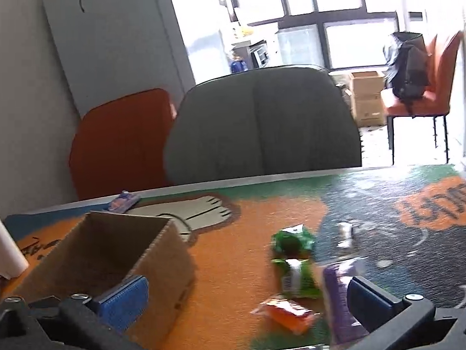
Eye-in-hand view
**Question:** Given the box at (109, 248) and the green packet at (295, 273), return the one closer to the camera.
**Answer:** The green packet.

**Question:** Looking at the green packet at (295, 273), how wide is it? Roughly is fine.
**Answer:** Around 4 cm.

